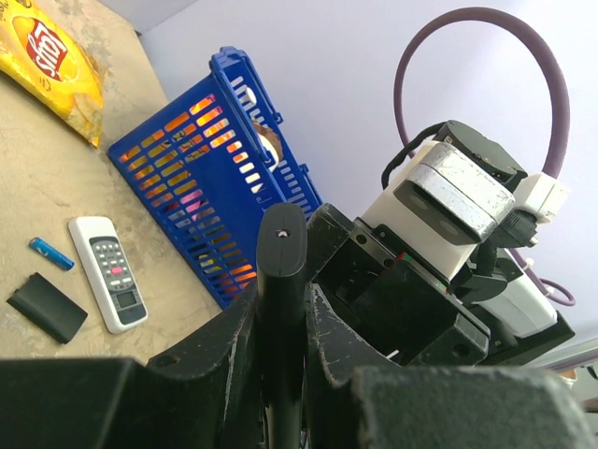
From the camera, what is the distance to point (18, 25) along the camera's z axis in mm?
415

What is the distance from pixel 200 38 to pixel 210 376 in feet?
2.943

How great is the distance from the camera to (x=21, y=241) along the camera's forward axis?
1.092 ft

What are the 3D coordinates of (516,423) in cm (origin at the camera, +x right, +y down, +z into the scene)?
(1.8, 1.6, 3.0)

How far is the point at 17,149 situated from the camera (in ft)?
1.212

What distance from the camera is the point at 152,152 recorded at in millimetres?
497

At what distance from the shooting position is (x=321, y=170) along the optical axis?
2.642 feet

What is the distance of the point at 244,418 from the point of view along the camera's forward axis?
10.0cm

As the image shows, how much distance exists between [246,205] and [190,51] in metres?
0.497

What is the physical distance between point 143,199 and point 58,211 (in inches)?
5.96

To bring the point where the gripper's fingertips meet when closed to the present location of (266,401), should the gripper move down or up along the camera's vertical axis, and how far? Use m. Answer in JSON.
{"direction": "down", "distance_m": 0.035}

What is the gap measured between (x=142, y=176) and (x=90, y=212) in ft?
0.351

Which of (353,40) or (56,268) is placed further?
(353,40)

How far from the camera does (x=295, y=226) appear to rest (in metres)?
0.110

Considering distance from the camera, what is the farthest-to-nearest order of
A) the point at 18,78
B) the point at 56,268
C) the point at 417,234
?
the point at 18,78 → the point at 56,268 → the point at 417,234

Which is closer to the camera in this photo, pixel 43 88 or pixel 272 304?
pixel 272 304

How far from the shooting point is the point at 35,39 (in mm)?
434

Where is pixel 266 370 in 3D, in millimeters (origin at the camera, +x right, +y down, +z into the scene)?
(-12, 45, 114)

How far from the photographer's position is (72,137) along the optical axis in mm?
453

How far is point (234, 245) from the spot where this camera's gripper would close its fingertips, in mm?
423

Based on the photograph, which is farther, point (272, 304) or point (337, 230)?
point (337, 230)

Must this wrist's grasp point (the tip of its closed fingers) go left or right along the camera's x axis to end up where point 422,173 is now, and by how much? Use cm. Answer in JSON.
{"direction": "right", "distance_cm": 6.1}

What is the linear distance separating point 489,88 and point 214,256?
0.632 meters

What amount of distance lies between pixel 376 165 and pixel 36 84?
23.43 inches

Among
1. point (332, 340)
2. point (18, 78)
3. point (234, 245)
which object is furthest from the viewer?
point (234, 245)

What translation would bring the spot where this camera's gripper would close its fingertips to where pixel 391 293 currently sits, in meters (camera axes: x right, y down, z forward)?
(0.055, 0.011, 0.046)

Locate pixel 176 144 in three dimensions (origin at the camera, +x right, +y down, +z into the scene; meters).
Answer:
(-0.173, -0.111, 0.488)
